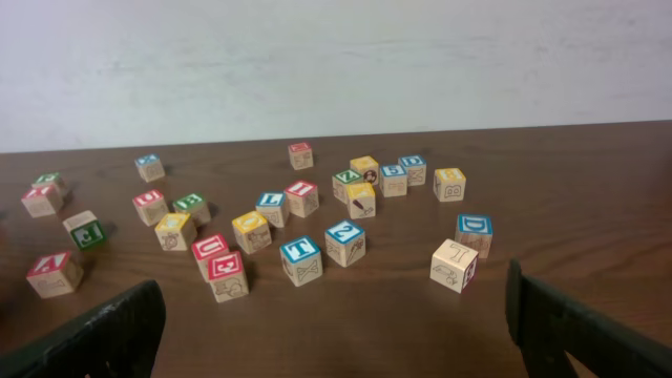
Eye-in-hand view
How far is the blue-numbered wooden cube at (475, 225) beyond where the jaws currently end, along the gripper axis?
8.5 inches
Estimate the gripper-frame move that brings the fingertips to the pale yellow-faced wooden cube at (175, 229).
Left by 6.7 inches, then down by 4.8 inches, then forward by 9.5 inches
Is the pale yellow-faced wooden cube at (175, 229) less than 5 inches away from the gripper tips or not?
No
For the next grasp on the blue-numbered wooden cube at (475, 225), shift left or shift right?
Right
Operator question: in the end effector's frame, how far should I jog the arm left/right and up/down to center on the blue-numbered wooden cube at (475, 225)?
Right by 5.4 inches, then down by 4.0 inches
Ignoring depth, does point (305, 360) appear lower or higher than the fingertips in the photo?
Lower
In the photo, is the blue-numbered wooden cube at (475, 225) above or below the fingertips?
Above
